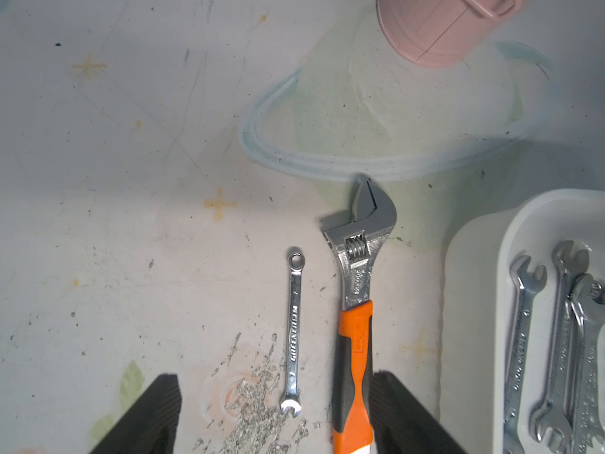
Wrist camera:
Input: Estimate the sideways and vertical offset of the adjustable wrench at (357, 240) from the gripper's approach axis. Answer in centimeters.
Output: right: 6.1; down: 3.1
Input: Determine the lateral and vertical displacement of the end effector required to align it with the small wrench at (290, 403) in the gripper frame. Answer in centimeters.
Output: right: 1.1; down: 12.9
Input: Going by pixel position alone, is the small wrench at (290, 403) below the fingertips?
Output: yes
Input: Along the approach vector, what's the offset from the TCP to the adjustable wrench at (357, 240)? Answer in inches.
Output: 4.8
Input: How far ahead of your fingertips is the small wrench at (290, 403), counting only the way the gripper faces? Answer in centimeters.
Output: 6.8
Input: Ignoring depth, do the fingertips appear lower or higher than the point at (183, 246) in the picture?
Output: lower
